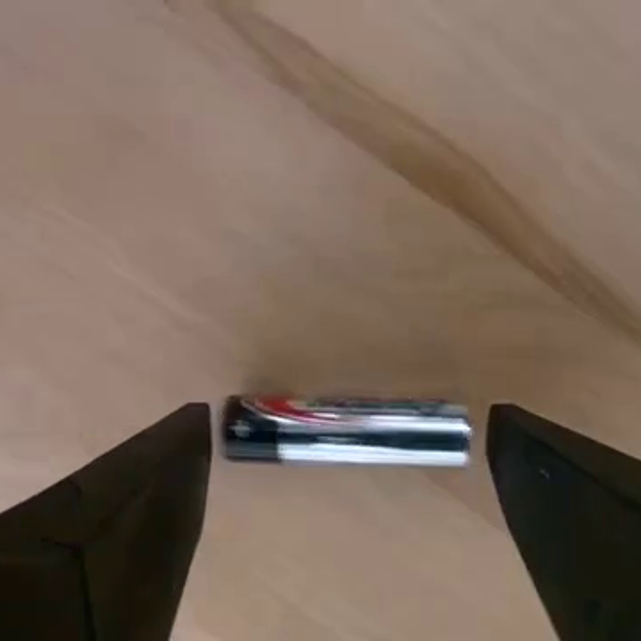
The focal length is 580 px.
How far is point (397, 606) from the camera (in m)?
0.132
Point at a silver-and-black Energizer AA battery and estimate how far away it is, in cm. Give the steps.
Location: (280, 430)
Edge pixels: (223, 427), (470, 433)
Size in pixels = sqrt((470 - 223)^2 + (433 - 427)^2) = 247 px
Real size ≈ 5.0 cm
Distance = focal length * real size / size in pixels = 580 * 5.0 / 247 = 11.7 cm
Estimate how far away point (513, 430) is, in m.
0.094
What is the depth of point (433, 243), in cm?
11.3
